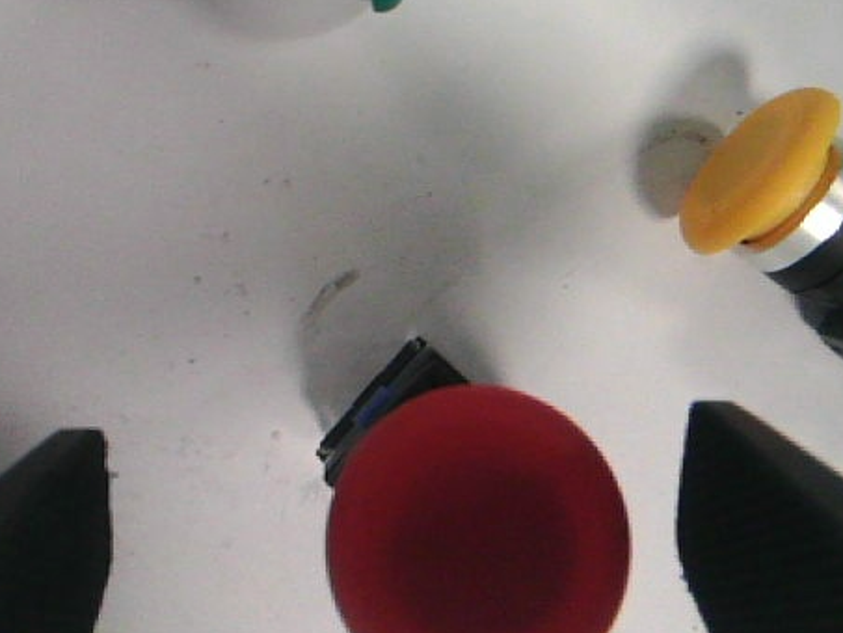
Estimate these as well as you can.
Okay, and how long is the yellow button at (765, 170)? Answer: I'd guess 1.5 in.
what is distance of the yellow button at (765, 170) to the camera Answer: The camera is 6.5 in from the yellow button at (765, 170).
